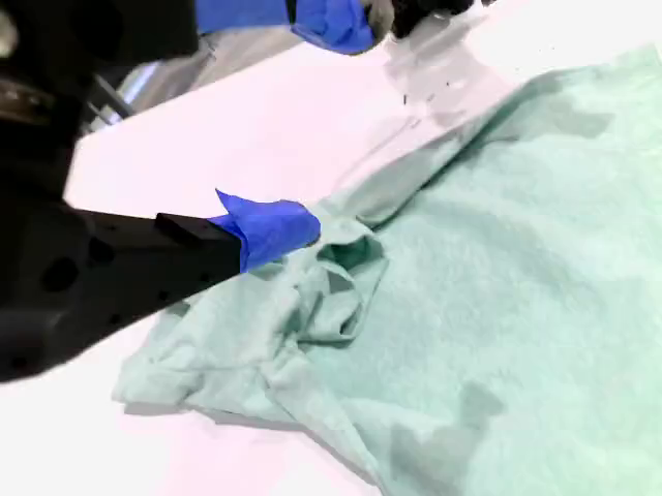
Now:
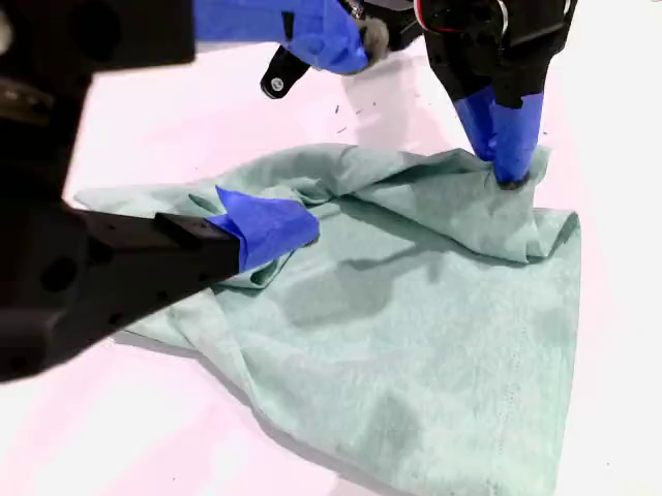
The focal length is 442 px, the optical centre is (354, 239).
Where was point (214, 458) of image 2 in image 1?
out of view
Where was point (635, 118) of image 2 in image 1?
out of view
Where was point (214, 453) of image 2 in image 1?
out of view
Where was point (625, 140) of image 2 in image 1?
out of view
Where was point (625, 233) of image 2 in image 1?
out of view
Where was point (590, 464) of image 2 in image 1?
out of view
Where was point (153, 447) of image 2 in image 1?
out of view
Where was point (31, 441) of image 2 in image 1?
out of view
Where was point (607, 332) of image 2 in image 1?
out of view
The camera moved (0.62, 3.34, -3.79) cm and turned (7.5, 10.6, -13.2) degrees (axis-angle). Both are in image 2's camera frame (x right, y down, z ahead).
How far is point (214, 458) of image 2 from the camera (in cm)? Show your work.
Match in image 1: out of view, so can't triangulate
Depth by eye ≈ 16.8 cm
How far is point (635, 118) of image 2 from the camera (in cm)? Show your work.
Match in image 1: out of view, so can't triangulate
Depth by eye ≈ 24.5 cm
